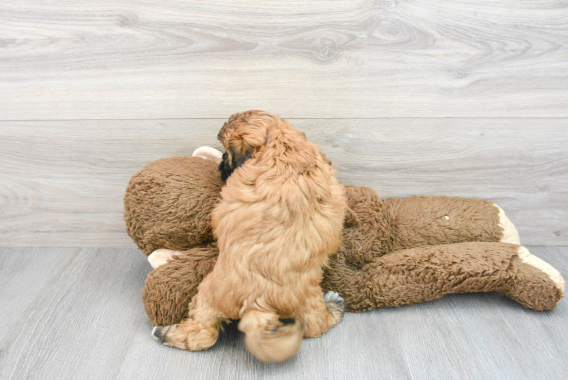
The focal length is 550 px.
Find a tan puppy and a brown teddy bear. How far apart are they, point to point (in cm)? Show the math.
Tan puppy: at (267, 243), depth ≈ 70.3 cm
Brown teddy bear: at (364, 255), depth ≈ 84.0 cm
Gap across the image ≈ 14.8 cm
Depth gap = 84.0 - 70.3 = 13.7 cm
Straight-line distance = sqrt(gap across the image^2 + depth gap^2) = sqrt(14.8^2 + 13.7^2) = 20.2 cm
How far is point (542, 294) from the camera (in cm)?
80.5
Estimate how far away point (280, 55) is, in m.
0.88
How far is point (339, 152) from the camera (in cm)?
93.0
